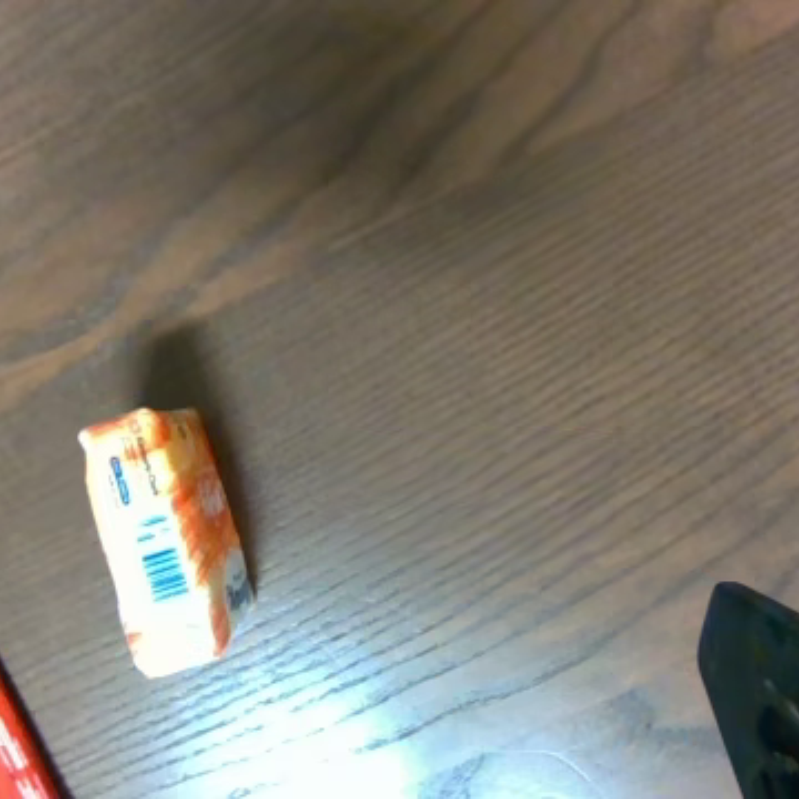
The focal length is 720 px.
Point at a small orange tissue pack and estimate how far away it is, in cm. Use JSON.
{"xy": [167, 533], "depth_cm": 20.4}
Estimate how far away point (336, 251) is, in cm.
25.4
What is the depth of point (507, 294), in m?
0.249
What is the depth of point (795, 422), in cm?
24.0
